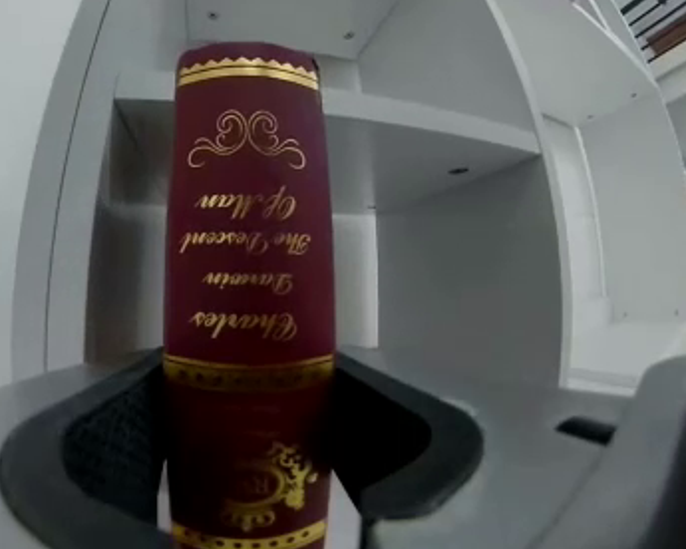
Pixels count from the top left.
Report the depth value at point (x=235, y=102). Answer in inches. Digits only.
3.2
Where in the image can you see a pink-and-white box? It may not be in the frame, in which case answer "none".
none
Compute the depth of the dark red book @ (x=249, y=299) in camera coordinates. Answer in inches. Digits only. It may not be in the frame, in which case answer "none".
3.4
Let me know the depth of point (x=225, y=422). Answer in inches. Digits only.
3.5
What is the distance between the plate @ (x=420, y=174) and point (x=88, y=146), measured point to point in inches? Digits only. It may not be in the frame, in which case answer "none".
none
